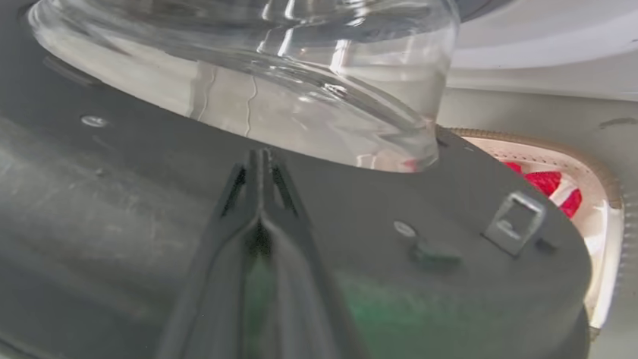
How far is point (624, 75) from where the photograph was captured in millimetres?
382

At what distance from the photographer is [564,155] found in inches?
17.74

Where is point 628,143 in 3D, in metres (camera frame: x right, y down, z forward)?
(0.388, -0.047, 0.532)

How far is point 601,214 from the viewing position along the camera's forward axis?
420 mm

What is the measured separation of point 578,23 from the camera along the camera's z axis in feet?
0.913

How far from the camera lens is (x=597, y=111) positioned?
547mm

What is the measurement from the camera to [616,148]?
540 mm

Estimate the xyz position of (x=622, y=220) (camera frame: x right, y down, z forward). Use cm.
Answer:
(30.3, 4.0, 43.2)

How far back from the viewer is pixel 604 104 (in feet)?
1.783

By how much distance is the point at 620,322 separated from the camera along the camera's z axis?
1.775 ft

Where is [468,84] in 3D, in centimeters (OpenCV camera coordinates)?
(22.0, -14.4, 59.5)

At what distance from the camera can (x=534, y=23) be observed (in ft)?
0.981
